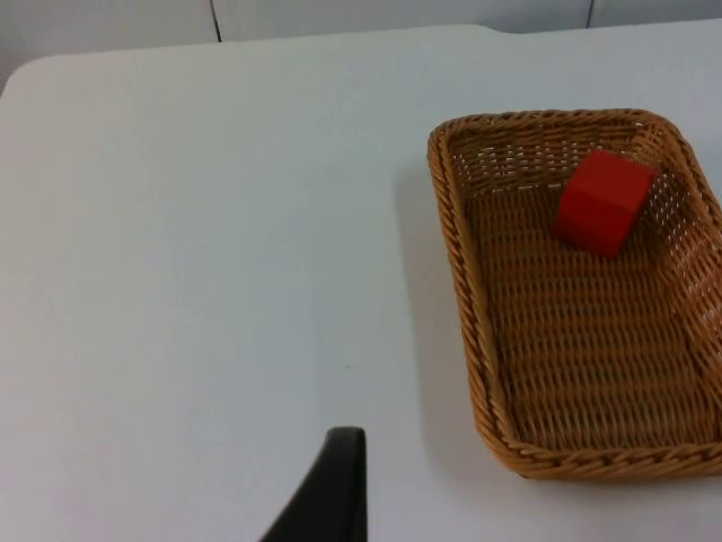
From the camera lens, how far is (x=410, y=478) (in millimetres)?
412

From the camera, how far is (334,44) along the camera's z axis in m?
0.722

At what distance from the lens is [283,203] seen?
568 millimetres

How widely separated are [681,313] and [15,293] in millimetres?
471

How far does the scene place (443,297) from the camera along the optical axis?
501mm

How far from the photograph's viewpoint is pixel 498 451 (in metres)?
0.356

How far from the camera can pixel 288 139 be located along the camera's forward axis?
623 millimetres

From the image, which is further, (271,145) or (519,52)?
(519,52)

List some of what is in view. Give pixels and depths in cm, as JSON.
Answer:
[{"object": "basket", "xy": [463, 294], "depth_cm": 42.0}]

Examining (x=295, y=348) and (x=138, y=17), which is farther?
(x=138, y=17)

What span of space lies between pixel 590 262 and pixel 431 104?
237 millimetres

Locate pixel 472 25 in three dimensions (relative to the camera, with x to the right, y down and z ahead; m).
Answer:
(0.113, -0.273, 0.737)

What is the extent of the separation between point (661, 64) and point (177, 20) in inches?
18.96

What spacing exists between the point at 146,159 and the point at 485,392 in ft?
1.260

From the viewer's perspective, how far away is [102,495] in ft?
1.348

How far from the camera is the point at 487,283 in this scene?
1.615 feet

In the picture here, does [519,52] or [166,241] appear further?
[519,52]

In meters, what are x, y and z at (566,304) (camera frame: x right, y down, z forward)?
(0.139, 0.014, 0.477)
